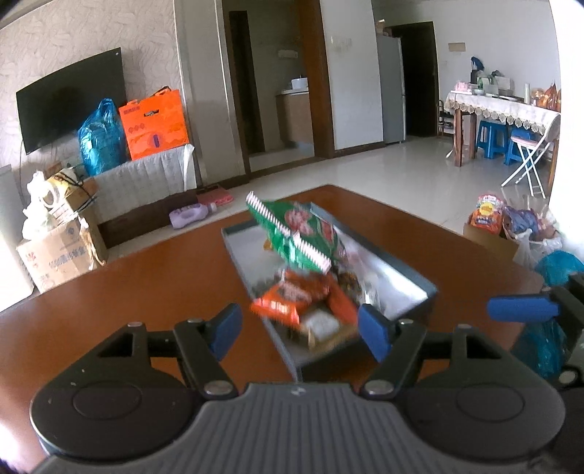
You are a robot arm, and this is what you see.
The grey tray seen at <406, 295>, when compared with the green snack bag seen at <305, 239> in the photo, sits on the right.
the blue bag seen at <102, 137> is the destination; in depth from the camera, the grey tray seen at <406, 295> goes farther
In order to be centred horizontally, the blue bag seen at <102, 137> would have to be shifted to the right.
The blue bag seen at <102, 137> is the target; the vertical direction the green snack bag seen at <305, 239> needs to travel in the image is up.
